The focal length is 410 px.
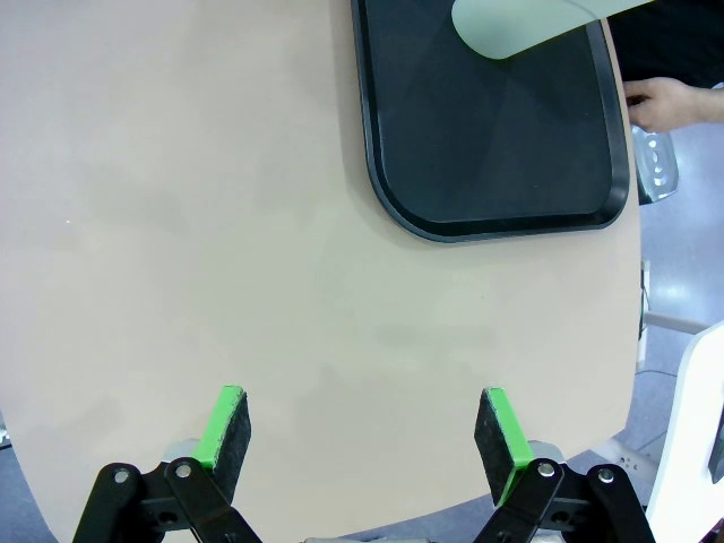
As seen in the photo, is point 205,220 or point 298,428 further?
point 298,428

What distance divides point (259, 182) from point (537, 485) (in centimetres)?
24.1

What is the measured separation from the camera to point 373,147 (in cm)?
27.1

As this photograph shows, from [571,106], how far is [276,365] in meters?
0.34

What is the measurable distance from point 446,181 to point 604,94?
21.5 cm

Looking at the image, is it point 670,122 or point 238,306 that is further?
point 670,122

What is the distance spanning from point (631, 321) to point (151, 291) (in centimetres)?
44.9

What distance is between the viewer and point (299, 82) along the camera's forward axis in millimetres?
262

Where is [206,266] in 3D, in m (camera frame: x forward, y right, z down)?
(0.260, -0.105, -0.010)

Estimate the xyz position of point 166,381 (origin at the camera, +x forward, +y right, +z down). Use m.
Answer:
(0.259, -0.138, 0.071)

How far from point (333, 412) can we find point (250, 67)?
0.26 metres

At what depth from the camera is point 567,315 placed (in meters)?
0.34

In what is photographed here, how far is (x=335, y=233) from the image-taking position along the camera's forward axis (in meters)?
0.28

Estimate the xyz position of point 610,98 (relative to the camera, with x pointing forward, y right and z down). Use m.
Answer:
(0.330, 0.248, -0.183)

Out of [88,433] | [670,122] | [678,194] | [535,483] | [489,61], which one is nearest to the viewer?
[535,483]

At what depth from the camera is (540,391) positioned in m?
0.35

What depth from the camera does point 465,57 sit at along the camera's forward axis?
0.946ft

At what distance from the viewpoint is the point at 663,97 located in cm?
38.2

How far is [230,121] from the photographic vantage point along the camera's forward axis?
0.831 ft

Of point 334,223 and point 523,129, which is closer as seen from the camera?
point 334,223

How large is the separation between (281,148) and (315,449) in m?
0.22

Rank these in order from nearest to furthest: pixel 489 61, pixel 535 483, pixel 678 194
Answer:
pixel 535 483 → pixel 489 61 → pixel 678 194

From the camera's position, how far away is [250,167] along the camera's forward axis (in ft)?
0.85
